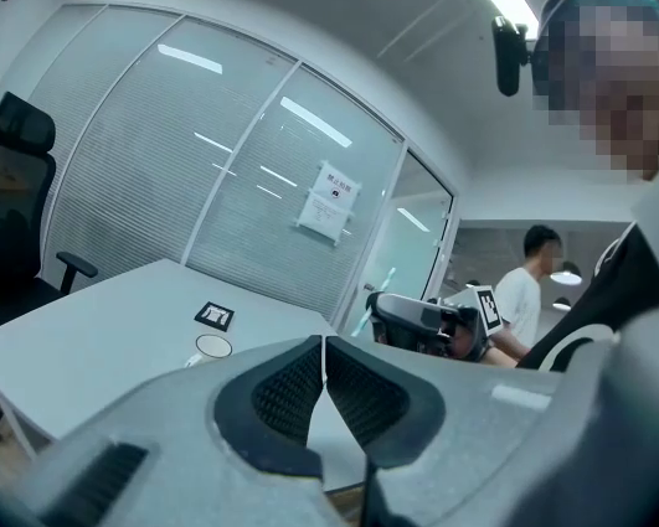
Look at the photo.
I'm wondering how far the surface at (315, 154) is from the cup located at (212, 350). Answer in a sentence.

The straight-line distance between the cup located at (212, 350) and the surface at (315, 154) is 122.6 cm.

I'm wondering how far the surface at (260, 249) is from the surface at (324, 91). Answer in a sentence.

The straight-line distance between the surface at (324, 91) and the surface at (260, 249) is 125.8 cm.

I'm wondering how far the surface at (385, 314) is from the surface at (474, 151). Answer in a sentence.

The straight-line distance between the surface at (474, 151) and the surface at (385, 314) is 298.4 cm.

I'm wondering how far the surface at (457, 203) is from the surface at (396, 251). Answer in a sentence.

The straight-line distance between the surface at (396, 251) and the surface at (457, 203) is 102.6 cm.

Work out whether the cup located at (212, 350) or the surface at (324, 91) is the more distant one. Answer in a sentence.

Of the pair the cup located at (212, 350) and the surface at (324, 91), the one farther out is the surface at (324, 91).

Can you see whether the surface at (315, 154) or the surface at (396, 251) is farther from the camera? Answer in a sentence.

Looking at the surface at (315, 154) and the surface at (396, 251), the one further back is the surface at (396, 251).

